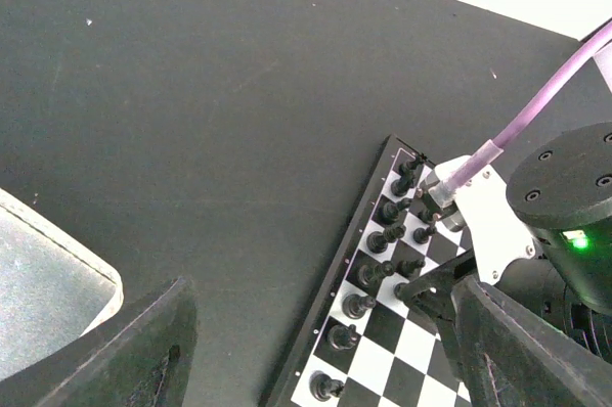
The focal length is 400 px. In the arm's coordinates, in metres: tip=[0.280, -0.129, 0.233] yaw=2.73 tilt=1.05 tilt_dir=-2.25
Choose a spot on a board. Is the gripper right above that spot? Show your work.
Board: at (397, 365)
Spot straight below the gripper: (191, 366)
Gap right in the image ≈ 0.154 m
Gap up in the image ≈ 0.007 m
Image right, in the arm's axes = (cos(yaw), sin(yaw)) = (cos(2.73), sin(2.73)) = (-0.916, 0.400)
Image up, in the arm's axes = (-sin(yaw), cos(yaw)) = (-0.400, -0.916)
Move = gap right · image right + gap up · image up = 0.154 · (-0.916, 0.400) + 0.007 · (-0.400, -0.916) = (-0.144, 0.055) m
Goal = tip + move = (0.280, -0.129) + (-0.144, 0.055) = (0.136, -0.074) m
Length of the move = √((-0.144)² + 0.055²) = 0.154 m
Lined up (within 0.02 m)? 0.154 ≥ 0.02, so no
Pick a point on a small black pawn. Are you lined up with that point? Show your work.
Small black pawn: at (379, 240)
Spot straight below the gripper: (191, 366)
Gap right in the image ≈ 0.136 m
Gap up in the image ≈ 0.103 m
Image right, in the arm's axes = (cos(yaw), sin(yaw)) = (cos(2.73), sin(2.73)) = (-0.916, 0.400)
Image up, in the arm's axes = (-sin(yaw), cos(yaw)) = (-0.400, -0.916)
Move = gap right · image right + gap up · image up = 0.136 · (-0.916, 0.400) + 0.103 · (-0.400, -0.916) = (-0.166, -0.040) m
Goal = tip + move = (0.280, -0.129) + (-0.166, -0.040) = (0.114, -0.169) m
Length of the move = √((-0.166)² + (-0.040)²) = 0.171 m
Lined up (within 0.02 m)? 0.171 ≥ 0.02, so no
